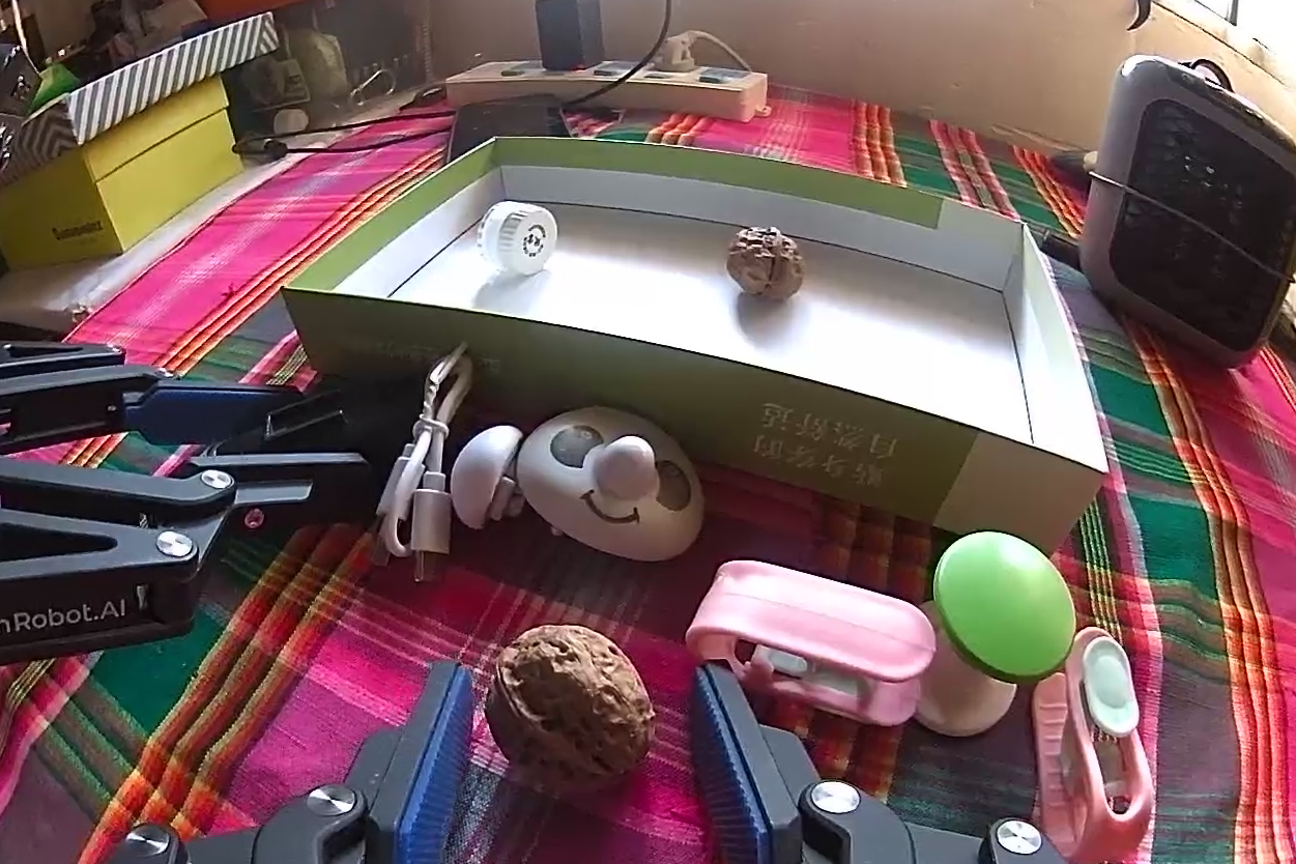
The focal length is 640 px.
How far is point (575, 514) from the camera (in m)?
0.138
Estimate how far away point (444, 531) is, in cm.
14.8
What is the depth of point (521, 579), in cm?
15.0
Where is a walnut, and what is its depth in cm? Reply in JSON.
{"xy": [570, 712], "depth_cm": 10.3}
